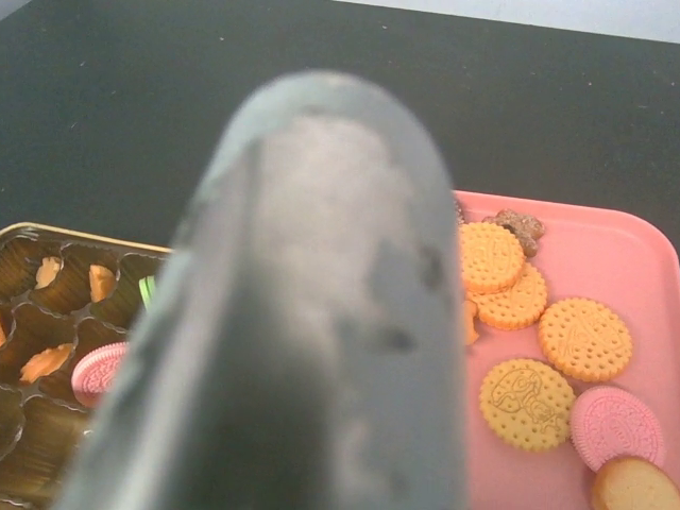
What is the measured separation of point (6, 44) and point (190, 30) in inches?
9.04

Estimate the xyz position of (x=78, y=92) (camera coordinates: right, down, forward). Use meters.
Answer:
(-0.264, -0.163, 0.461)

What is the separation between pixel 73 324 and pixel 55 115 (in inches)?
11.38

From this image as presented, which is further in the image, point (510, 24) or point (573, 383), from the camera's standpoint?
point (510, 24)

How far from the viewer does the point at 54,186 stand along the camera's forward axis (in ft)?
1.249

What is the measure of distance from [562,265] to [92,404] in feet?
0.908

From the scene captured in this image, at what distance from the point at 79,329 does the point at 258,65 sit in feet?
1.052

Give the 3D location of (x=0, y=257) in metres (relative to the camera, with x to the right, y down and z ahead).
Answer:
(-0.207, 0.002, 0.279)

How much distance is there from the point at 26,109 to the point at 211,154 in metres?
0.225

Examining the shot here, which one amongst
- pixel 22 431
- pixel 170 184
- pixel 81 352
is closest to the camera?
pixel 22 431

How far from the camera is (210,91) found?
43.7 centimetres

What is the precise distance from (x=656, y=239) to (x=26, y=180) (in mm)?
479

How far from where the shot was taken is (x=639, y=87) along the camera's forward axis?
380 millimetres

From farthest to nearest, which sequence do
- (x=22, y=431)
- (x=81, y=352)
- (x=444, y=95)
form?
(x=444, y=95) → (x=81, y=352) → (x=22, y=431)

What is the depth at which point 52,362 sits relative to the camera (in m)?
0.239

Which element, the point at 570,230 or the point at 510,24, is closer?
the point at 570,230

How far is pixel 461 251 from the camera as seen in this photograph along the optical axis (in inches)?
10.82

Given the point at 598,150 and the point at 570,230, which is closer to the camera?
the point at 570,230

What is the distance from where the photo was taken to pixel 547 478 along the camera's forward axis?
217 millimetres

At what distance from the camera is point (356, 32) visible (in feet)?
1.558

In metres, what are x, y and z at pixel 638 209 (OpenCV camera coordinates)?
(0.201, -0.030, 0.308)

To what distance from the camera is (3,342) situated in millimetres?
244

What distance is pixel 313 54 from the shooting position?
1.501 feet
